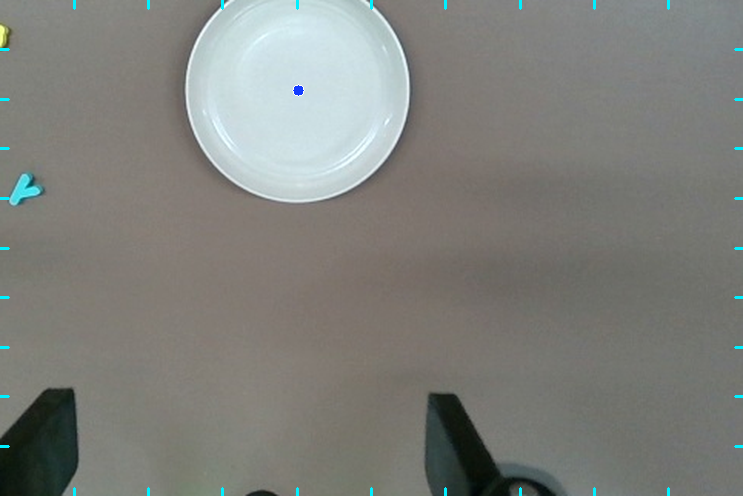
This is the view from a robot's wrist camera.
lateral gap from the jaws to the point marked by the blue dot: Right 1.6 cm.
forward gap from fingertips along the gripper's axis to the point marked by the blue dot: 39.5 cm.
